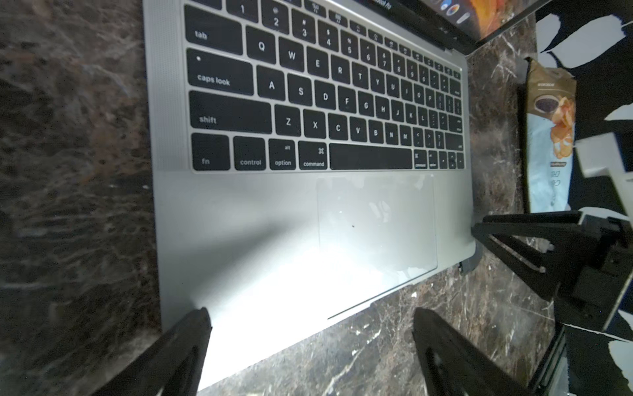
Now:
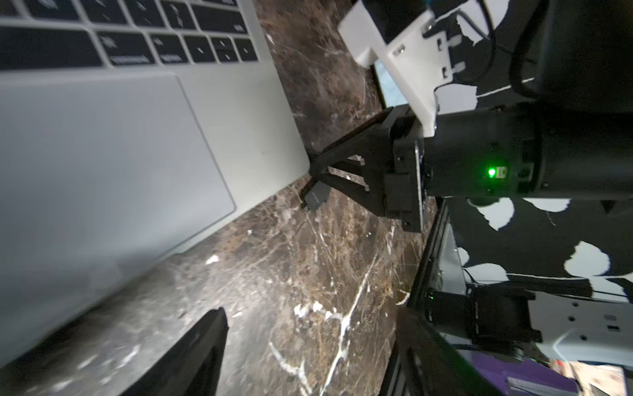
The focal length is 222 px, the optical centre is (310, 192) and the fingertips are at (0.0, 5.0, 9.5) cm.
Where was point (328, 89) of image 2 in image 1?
[491, 190]
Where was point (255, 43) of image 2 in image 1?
[465, 156]
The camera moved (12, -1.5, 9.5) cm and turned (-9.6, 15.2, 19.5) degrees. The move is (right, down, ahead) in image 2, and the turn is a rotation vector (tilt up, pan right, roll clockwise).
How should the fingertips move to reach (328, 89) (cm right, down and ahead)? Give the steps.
Same point in image 1: (491, 190)
Lens distortion: small
Without the rotation = (491, 190) rotated by (9.6, -15.2, -19.5) degrees = (399, 112)
Shift in x = 399 - 328 = 71 px
Pixels from centre = 399 - 310 = 89 px
Depth = (focal length · move right - pixels from centre · move ahead) / shift = (222 · 12 - 89 · 9.5) / 71 = (2664 - 845.5) / 71 = 1818.5 / 71 = 25.6 cm
Right of the camera ≈ 2.1 cm
Down from the camera ≈ -11.1 cm
Offset = (right, down, depth) - fingertips = (2.1, -11.1, 25.6) - (0.0, 5.0, 9.5) = (2.1, -16.1, 16.1) cm
Is that point where the fingertips would close? no
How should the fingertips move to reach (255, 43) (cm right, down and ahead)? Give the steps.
Same point in image 1: (465, 156)
Lens distortion: small
Without the rotation = (465, 156) rotated by (9.6, -15.2, -19.5) degrees = (372, 86)
Shift in x = 372 - 255 = 117 px
Pixels from centre = 372 - 310 = 62 px
Depth = (focal length · move right - pixels from centre · move ahead) / shift = (222 · 12 - 62 · 9.5) / 117 = (2664 - 589) / 117 = 2075 / 117 = 17.7 cm
Right of the camera ≈ -4.4 cm
Down from the camera ≈ -11.1 cm
Offset = (right, down, depth) - fingertips = (-4.4, -11.1, 17.7) - (0.0, 5.0, 9.5) = (-4.4, -16.1, 8.2) cm
Is that point where the fingertips would close? no
